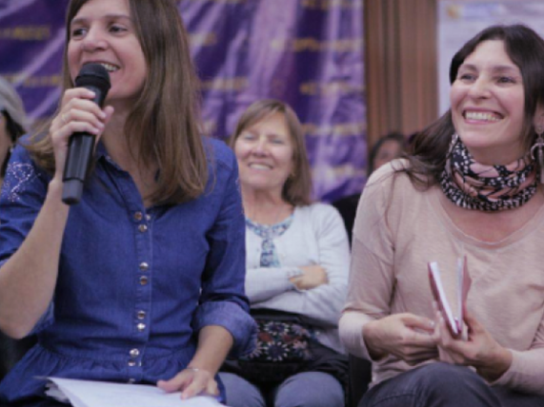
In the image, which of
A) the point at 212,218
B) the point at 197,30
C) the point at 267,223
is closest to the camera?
the point at 212,218

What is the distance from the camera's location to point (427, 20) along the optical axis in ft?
17.0

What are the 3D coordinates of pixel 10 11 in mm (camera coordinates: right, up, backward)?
(-1283, 941, -4490)

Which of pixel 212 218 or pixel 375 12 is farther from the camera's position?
pixel 375 12

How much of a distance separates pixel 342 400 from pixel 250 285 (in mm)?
511

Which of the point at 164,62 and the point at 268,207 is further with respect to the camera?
the point at 268,207

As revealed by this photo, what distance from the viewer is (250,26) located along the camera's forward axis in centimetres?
480

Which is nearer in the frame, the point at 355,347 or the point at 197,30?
the point at 355,347

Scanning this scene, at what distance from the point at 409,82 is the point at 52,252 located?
12.2 feet

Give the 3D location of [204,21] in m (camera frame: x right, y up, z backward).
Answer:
(-0.35, 0.95, -4.75)

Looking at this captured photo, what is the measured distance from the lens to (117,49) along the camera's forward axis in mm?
1886

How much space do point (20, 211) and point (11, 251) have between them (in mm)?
88

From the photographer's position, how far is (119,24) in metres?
1.91

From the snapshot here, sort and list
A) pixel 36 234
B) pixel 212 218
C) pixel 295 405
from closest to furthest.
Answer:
pixel 36 234 < pixel 212 218 < pixel 295 405

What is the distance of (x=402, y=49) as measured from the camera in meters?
5.11

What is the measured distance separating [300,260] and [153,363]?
1520mm

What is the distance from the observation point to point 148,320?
1.85 meters

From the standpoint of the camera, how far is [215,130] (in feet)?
15.7

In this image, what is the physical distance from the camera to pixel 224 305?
200 centimetres

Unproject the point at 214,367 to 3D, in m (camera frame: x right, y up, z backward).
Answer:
(-0.12, -0.34, -1.86)

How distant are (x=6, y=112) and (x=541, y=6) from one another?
10.0 ft

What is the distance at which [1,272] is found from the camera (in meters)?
1.73

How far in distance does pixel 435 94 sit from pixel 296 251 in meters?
2.22
